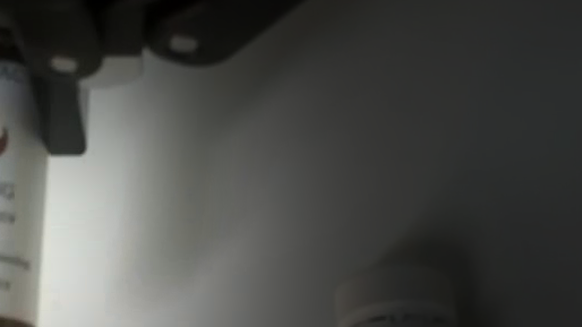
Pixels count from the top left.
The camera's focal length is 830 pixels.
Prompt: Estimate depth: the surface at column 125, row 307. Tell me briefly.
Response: That's 8.0 inches.

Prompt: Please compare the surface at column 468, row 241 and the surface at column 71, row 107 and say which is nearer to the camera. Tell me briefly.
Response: The nearer one is the surface at column 71, row 107.

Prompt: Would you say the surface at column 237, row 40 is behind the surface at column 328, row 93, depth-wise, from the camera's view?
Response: no

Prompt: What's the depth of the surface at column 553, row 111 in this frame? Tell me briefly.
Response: I'd say 7.4 inches.

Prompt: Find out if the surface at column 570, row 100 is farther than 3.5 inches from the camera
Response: yes

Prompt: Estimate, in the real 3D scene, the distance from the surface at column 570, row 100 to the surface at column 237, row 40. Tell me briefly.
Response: Roughly 3.7 inches in a straight line.

